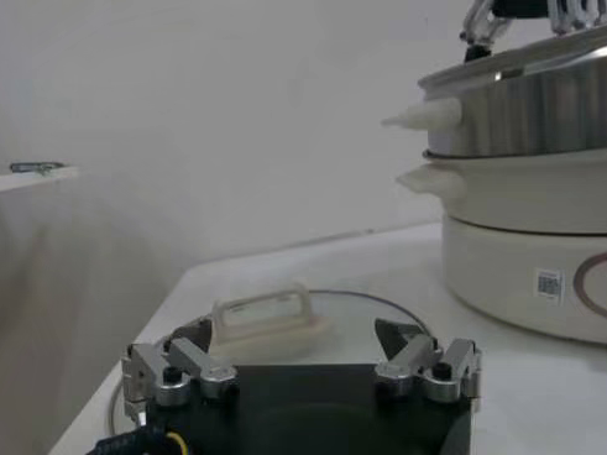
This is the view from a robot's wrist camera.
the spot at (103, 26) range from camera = 25.6 inches.
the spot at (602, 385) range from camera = 10.9 inches.
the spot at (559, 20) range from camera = 13.9 inches.
